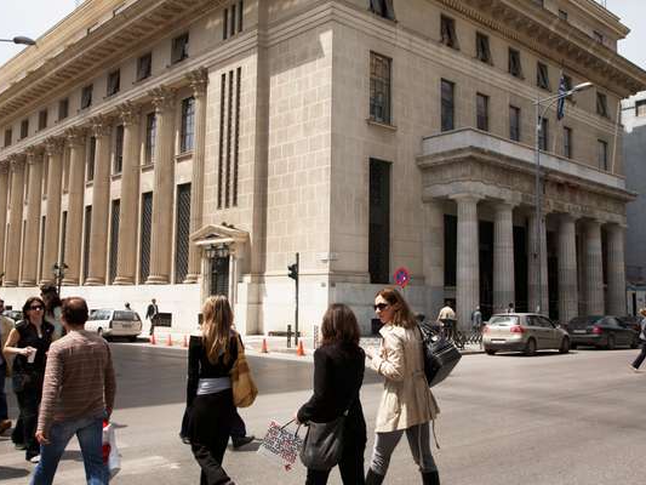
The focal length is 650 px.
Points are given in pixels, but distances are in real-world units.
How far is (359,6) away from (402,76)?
3962 mm

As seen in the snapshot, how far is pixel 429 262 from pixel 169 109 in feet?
57.5

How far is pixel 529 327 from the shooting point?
21.9 metres

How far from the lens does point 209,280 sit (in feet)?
105

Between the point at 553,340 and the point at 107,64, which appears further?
the point at 107,64

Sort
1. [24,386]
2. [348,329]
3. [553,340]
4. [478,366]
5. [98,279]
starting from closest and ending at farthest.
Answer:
1. [348,329]
2. [24,386]
3. [478,366]
4. [553,340]
5. [98,279]

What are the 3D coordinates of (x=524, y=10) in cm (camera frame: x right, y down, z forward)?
(1148, -1324, 3689)

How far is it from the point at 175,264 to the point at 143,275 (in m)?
3.62

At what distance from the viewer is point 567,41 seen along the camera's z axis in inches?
1577

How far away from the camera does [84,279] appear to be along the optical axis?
4411 cm

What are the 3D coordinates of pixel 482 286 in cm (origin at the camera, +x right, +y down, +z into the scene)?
(870, 241, 3521)

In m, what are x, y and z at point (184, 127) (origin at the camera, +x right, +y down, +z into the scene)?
(-7.86, -6.52, 37.04)

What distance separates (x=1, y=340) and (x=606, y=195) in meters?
36.7

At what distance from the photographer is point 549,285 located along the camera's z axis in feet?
132

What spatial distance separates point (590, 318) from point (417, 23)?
16505 mm

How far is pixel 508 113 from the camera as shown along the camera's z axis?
37.2 metres

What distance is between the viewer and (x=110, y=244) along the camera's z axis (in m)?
42.0

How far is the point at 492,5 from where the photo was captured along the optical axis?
35.3 m

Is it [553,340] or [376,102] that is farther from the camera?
[376,102]

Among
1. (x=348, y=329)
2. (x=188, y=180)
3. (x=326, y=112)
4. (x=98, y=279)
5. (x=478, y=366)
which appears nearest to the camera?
(x=348, y=329)

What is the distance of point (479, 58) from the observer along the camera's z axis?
35.7 m

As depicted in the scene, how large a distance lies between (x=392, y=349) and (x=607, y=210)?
37.6m

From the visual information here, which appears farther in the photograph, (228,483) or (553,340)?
(553,340)
